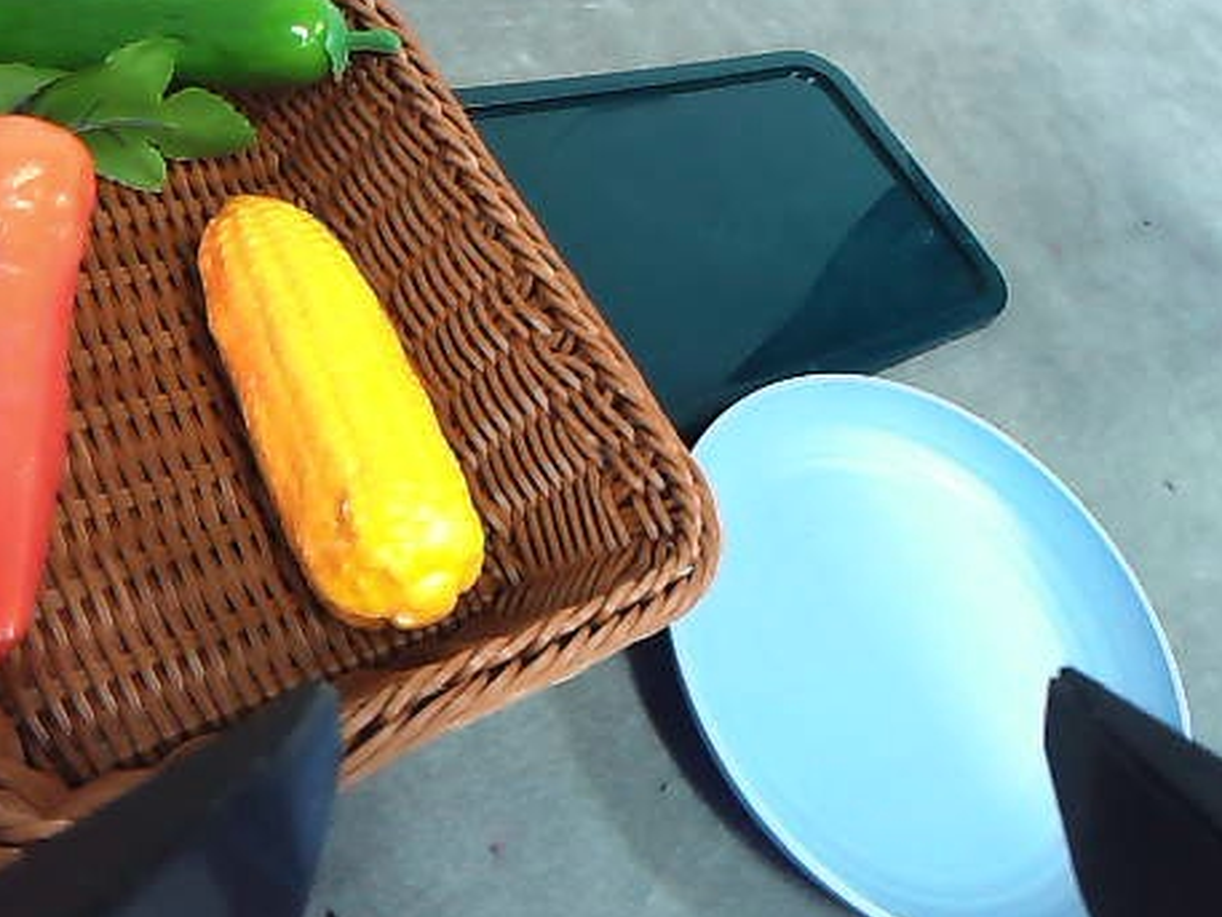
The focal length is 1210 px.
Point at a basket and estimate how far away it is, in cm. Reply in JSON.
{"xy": [180, 616], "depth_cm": 30.1}
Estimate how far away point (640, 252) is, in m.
0.466
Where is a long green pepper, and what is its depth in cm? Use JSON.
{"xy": [244, 33], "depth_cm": 35.9}
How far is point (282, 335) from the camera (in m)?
0.316
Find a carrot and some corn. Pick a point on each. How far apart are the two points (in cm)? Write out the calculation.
Carrot: at (14, 175), depth ≈ 30.3 cm
Corn: at (359, 466), depth ≈ 29.6 cm
Offset in the image plane ≈ 11.3 cm
Depth offset = 30.3 - 29.6 = 0.7 cm
Total distance = √(offset in the image plane² + depth offset²) = √(11.3² + 0.7²) = 11.3 cm
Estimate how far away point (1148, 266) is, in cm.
64.2
